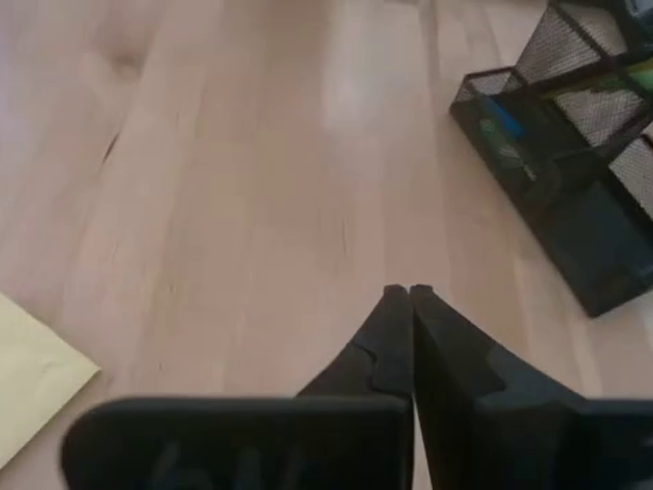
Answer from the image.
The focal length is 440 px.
camera depth of the organizer seen at (x=634, y=204) = 0.34 metres
depth to the spot at (x=592, y=210) = 0.34 metres
extra depth of the spot at (x=99, y=45) over the spot at (x=591, y=395) = 0.10 metres
